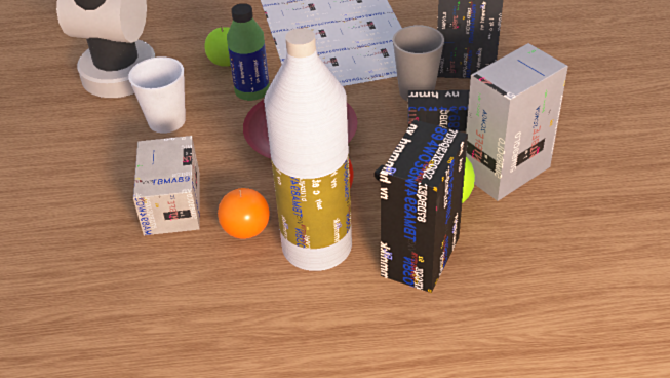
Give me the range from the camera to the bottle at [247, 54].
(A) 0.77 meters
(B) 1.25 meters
(B)
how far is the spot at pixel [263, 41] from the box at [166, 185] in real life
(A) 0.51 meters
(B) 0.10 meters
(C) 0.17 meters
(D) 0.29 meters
(D)
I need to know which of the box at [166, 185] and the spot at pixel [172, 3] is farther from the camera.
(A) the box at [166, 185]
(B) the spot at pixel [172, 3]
(B)
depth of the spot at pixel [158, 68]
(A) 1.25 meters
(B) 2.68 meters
(A)
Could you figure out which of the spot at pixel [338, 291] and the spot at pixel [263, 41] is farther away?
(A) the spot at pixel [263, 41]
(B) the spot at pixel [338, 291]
(A)
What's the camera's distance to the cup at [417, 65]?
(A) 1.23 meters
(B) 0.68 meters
(A)
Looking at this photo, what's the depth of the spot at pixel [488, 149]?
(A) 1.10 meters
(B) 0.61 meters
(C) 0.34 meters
(A)
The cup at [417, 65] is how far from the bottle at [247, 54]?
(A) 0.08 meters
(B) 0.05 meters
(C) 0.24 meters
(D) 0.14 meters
(C)
